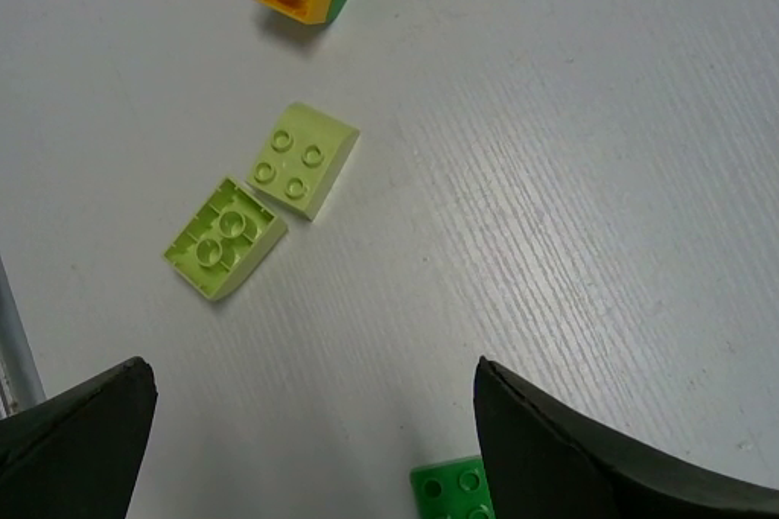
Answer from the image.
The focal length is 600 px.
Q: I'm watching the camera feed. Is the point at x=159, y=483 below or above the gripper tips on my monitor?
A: In the picture, the point at x=159, y=483 is below the gripper tips.
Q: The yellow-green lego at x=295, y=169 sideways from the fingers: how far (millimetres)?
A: Around 13 mm left.
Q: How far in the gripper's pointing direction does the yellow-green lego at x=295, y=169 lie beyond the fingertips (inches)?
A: Something like 5.1 in.
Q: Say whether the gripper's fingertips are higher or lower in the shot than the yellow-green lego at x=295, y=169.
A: The gripper's fingertips are lower in the shot.
